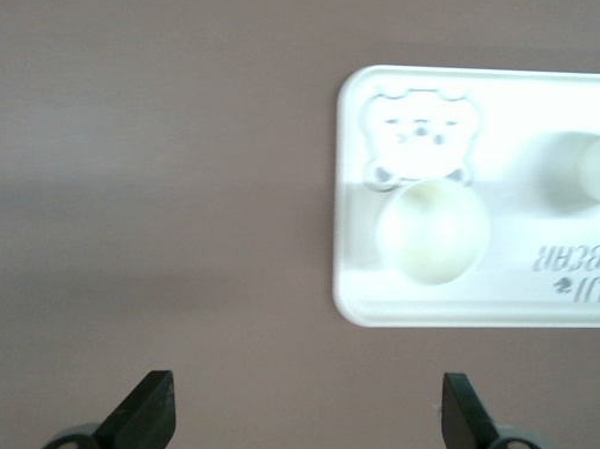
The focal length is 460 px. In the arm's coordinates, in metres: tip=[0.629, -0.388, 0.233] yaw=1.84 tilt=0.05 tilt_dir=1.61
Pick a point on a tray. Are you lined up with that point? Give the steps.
Tray: at (504, 290)
Where the gripper would land: (312, 268)
Offset right in the picture ≈ 0.172 m
Offset up in the picture ≈ -0.025 m
Picture right, in the arm's axes = (cos(yaw), sin(yaw)) = (cos(1.84), sin(1.84)) = (-0.266, 0.964)
Picture up, in the arm's axes = (-sin(yaw), cos(yaw)) = (-0.964, -0.266)
Move = offset right · picture right + offset up · picture up = 0.172 · (-0.266, 0.964) + (-0.025) · (-0.964, -0.266) = (-0.022, 0.172) m
Target = tip + move = (0.629, -0.388) + (-0.022, 0.172) = (0.607, -0.216) m
Length of the move = √((-0.022)² + 0.172²) = 0.173 m
Lined up (within 0.02 m)? 0.173 ≥ 0.02, so no
